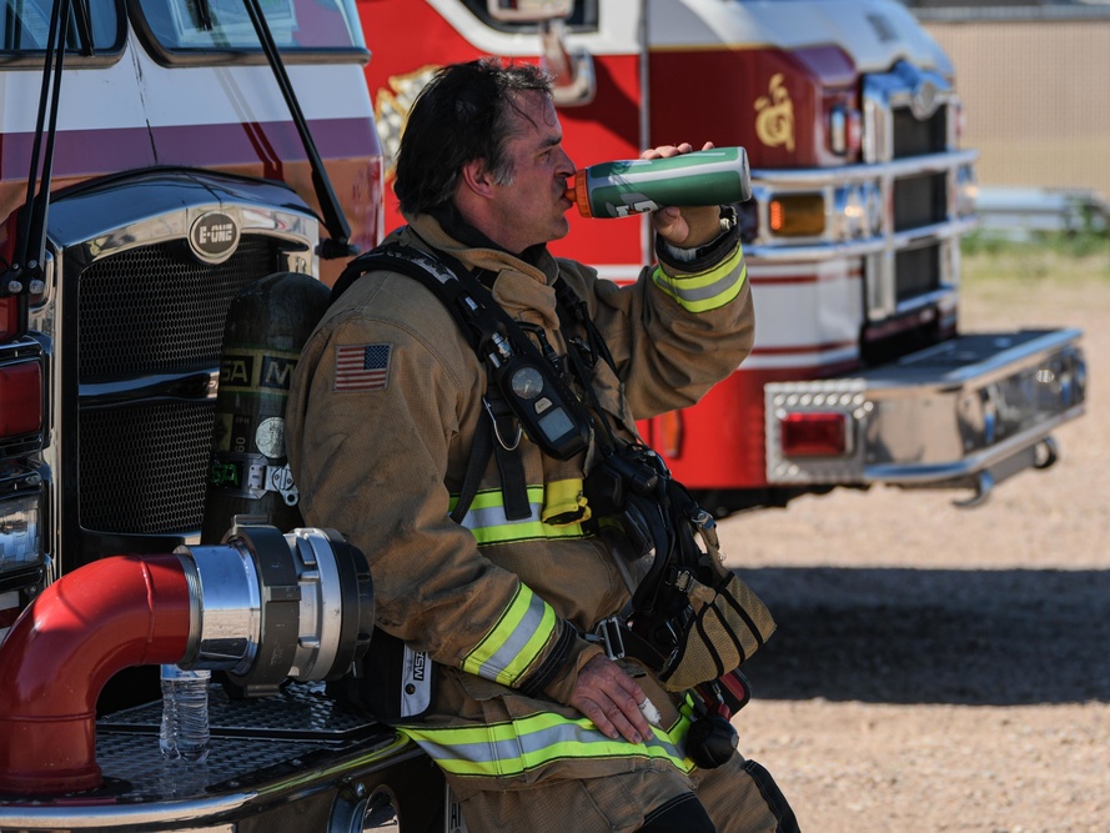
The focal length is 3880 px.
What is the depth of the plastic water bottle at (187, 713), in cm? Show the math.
Opposite edges: (186, 670), (184, 760)
True size ~ 14.7 cm
Size in the image = sqrt((186 - 184)**2 + (760 - 670)**2) = 90 px
Distance from the camera = focal length * true size / size in the image = 3880 * 14.7 / 90 = 633.7 cm
